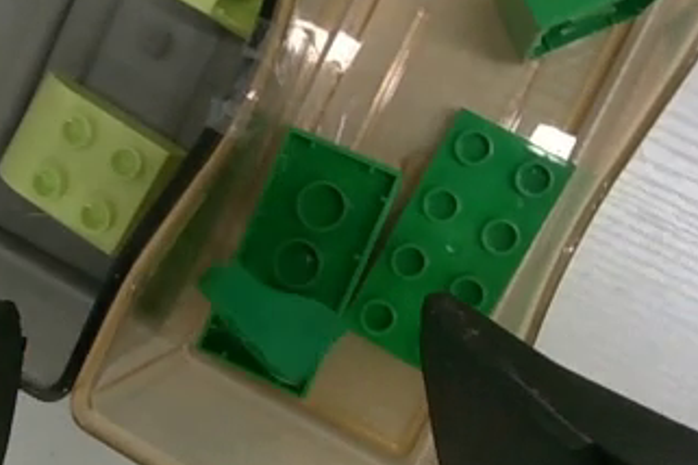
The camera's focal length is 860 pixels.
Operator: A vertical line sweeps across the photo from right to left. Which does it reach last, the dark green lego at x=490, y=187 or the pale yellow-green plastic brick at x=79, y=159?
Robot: the pale yellow-green plastic brick
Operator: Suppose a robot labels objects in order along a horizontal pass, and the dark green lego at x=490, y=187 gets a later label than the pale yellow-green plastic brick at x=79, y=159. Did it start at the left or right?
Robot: left
